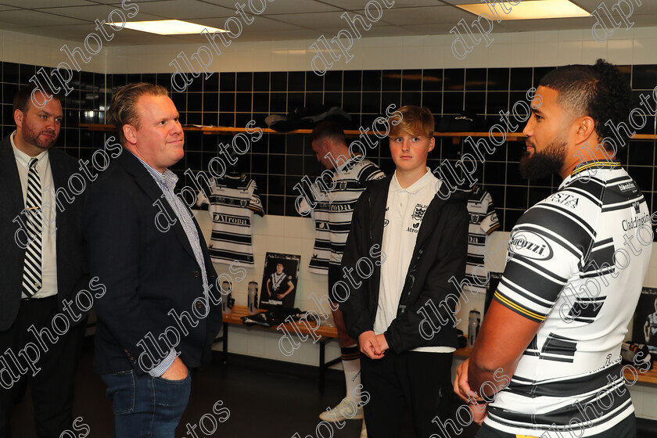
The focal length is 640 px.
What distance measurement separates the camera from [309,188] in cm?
466

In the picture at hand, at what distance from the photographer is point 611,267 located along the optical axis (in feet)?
4.38

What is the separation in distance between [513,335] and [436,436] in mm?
1347

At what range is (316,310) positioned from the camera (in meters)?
4.70

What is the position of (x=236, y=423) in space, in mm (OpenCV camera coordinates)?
(-545, 1213, 3799)

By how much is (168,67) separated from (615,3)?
11.1 ft

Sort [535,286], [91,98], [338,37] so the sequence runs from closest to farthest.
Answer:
[535,286] → [338,37] → [91,98]

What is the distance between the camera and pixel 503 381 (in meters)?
1.42

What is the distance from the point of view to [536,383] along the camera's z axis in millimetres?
1388

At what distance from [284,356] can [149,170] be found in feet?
10.4

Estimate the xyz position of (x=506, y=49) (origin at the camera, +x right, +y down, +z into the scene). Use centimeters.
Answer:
(113, -107, 406)

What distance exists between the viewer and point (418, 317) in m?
2.48

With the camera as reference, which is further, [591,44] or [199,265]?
[591,44]

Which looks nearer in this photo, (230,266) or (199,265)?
(199,265)

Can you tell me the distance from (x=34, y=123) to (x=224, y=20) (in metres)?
1.48

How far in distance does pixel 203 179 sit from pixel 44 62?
146 centimetres

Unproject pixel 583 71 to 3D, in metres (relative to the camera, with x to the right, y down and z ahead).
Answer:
(0.56, -0.32, 1.41)

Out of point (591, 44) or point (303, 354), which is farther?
point (303, 354)

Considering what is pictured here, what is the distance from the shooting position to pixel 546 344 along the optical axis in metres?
1.38

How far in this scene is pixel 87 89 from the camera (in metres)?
5.26

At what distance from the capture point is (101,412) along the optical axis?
12.7 ft

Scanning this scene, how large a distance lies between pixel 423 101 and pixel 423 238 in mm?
2004

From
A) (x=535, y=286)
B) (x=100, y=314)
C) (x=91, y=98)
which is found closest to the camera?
(x=535, y=286)
